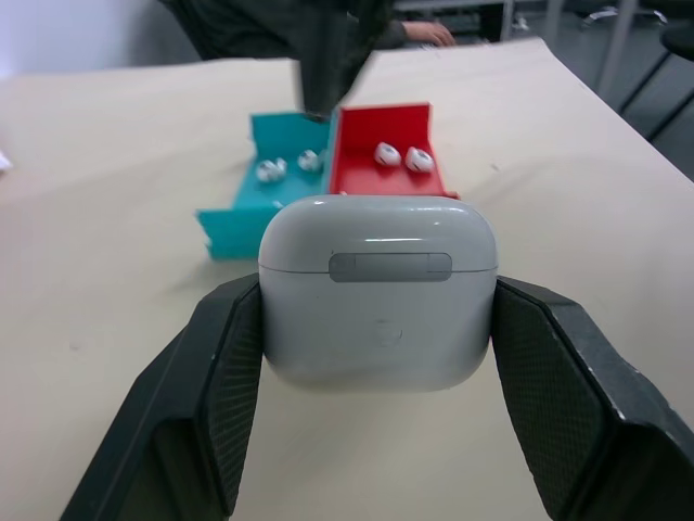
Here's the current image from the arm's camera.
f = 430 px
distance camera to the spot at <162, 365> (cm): 6.7
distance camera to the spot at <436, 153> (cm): 39.7
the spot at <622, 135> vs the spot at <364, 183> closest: spot at <364, 183>
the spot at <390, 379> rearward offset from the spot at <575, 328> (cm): 2.2
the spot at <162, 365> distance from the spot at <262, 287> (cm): 3.0
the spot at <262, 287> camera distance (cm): 9.3
